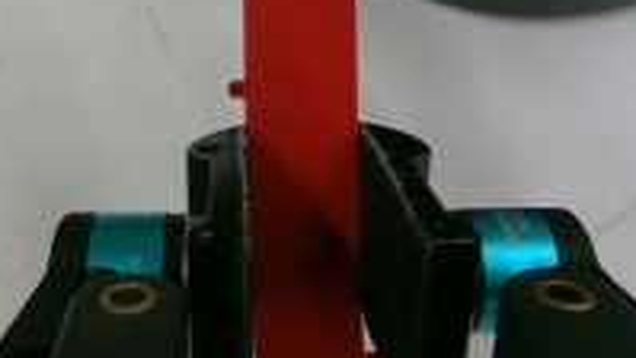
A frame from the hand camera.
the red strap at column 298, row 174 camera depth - 9.7cm.
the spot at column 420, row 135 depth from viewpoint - 19.2cm.
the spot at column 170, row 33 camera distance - 20.1cm.
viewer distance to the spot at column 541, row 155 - 19.0cm.
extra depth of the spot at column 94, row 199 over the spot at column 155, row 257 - 11.2cm.
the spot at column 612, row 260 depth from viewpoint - 18.4cm.
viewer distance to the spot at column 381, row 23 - 19.9cm.
